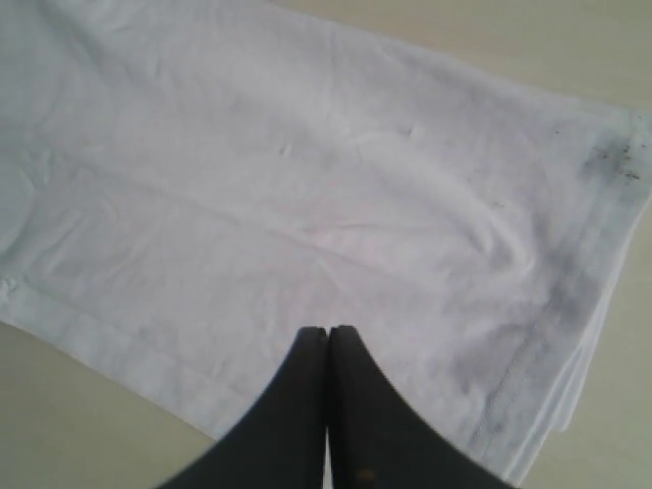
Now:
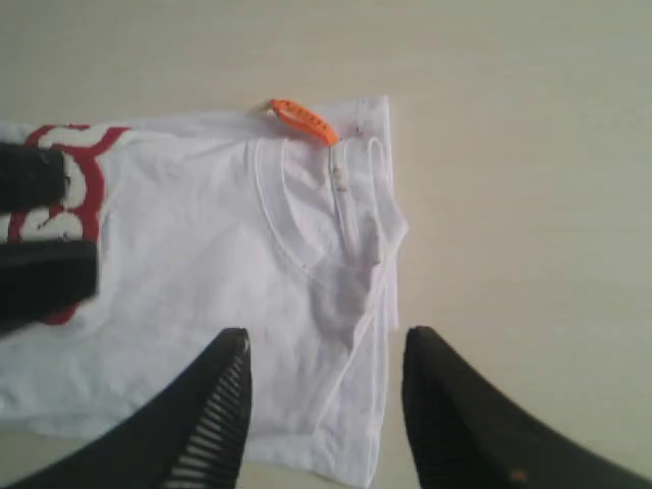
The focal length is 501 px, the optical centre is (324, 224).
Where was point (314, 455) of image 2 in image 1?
out of view
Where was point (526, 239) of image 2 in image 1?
out of view
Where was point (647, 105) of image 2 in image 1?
out of view
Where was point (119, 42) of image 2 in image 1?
out of view
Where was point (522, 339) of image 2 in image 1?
out of view
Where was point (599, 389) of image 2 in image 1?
out of view
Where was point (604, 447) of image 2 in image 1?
out of view
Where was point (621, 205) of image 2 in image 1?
out of view
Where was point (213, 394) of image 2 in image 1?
on the gripper
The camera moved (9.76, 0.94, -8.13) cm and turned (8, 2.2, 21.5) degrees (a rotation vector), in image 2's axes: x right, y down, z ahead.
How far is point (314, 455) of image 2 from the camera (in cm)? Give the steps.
Match in image 1: out of view, so can't triangulate
Depth by eye ≈ 32.4 cm
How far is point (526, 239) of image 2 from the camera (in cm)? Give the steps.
Match in image 1: out of view, so can't triangulate
Depth by eye ≈ 32.8 cm
